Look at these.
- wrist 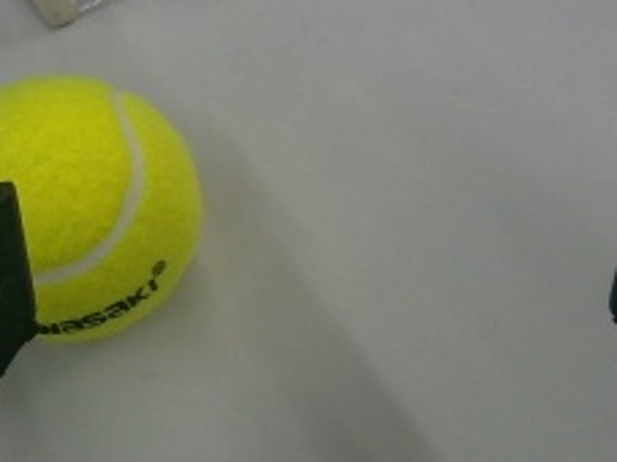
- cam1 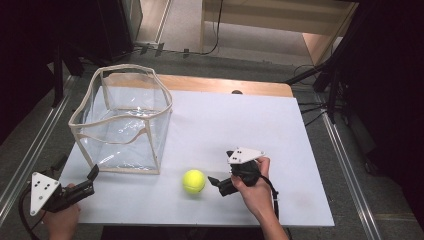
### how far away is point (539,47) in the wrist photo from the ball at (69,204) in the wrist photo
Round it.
19 cm

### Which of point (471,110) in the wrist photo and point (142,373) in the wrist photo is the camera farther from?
point (471,110) in the wrist photo

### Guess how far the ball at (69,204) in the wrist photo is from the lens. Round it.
12 cm

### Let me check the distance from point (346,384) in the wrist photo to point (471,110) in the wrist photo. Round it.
11 cm

